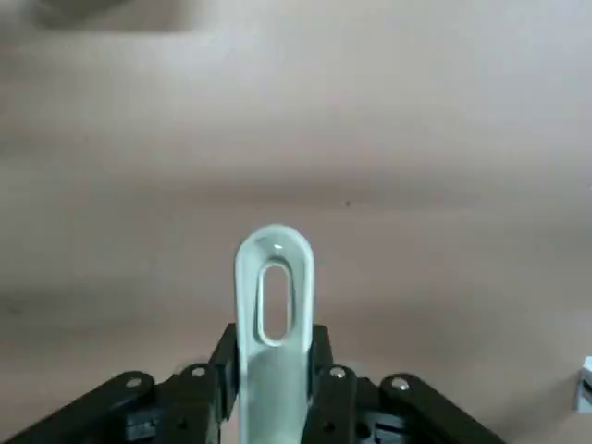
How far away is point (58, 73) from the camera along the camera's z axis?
35.4cm

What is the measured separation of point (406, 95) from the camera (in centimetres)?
35.7

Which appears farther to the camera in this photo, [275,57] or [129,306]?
[129,306]

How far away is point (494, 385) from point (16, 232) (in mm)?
580

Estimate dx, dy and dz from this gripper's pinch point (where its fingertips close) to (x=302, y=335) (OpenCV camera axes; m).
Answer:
(0.010, -0.006, -0.009)

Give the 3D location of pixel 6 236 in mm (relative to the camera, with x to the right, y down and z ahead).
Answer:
(-320, 10, 391)

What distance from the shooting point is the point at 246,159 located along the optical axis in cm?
37.2

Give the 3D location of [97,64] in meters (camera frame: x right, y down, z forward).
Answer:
(-0.198, -0.161, 0.352)

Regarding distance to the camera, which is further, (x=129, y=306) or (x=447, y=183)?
(x=129, y=306)

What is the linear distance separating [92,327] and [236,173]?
0.820 feet

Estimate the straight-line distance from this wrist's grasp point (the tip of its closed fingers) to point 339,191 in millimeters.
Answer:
246

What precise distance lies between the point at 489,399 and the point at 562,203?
247 millimetres

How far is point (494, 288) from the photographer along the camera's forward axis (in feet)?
1.321

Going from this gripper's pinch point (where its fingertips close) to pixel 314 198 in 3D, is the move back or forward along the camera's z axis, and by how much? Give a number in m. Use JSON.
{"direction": "forward", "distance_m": 0.225}

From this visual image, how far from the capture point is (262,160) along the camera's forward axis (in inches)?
14.65

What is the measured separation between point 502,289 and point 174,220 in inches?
14.71

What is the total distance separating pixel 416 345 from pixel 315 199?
8.30 inches

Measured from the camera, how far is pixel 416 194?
0.379 m

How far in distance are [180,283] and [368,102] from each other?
0.280 metres

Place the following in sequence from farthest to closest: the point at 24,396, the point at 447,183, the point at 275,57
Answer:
the point at 24,396, the point at 447,183, the point at 275,57

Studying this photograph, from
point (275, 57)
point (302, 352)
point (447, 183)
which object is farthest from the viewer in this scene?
point (447, 183)

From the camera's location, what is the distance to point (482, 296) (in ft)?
1.329

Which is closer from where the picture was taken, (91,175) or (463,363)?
(91,175)

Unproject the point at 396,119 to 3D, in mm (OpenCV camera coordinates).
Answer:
(100, -109, 362)

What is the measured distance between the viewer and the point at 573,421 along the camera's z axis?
443 millimetres

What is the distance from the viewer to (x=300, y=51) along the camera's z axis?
34.8cm

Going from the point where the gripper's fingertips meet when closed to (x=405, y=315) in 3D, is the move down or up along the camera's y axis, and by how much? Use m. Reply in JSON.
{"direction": "down", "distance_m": 0.051}
